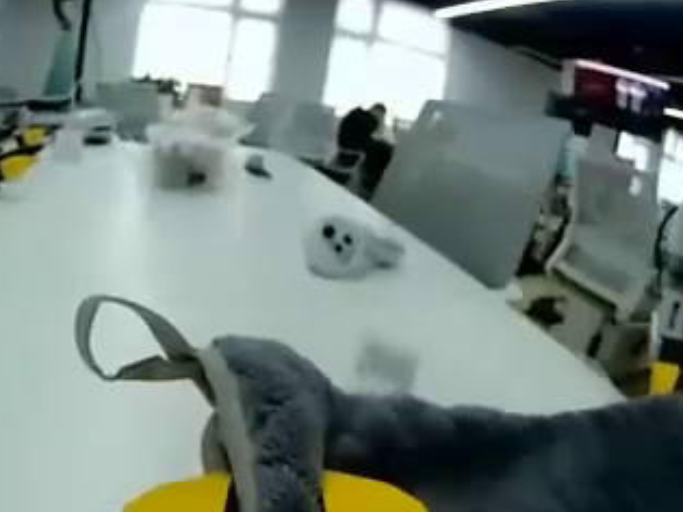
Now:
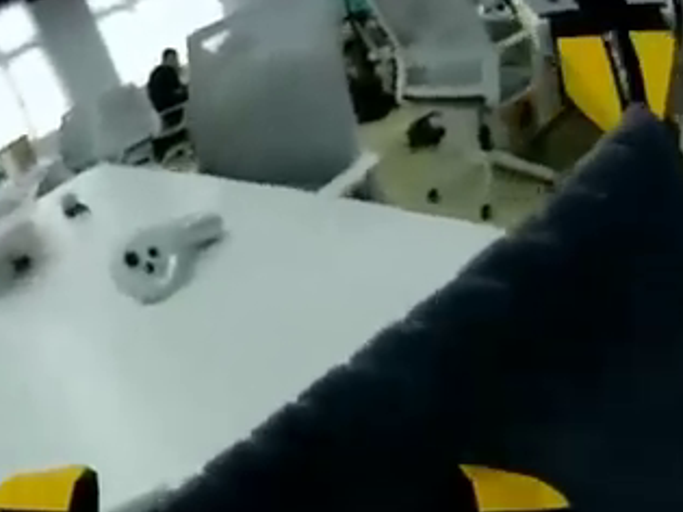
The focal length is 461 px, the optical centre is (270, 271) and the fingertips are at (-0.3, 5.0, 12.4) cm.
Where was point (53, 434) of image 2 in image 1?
[162, 310]
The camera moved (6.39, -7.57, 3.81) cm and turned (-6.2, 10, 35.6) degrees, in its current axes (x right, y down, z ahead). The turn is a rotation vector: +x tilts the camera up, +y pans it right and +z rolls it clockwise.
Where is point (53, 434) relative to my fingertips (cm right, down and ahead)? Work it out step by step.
Same point in image 1: (162, 310)
Lens distortion: too large to triangulate
Depth by eye: about 29.4 cm
Right of the camera: about -15.9 cm
Down from the camera: about 11.9 cm
From the fingertips = (right, down, depth) - fingertips = (-15.9, 11.9, 29.4) - (-0.3, 5.0, 12.4) = (-15.6, 6.9, 17.0) cm
Would closing now pinch that exact spot? no
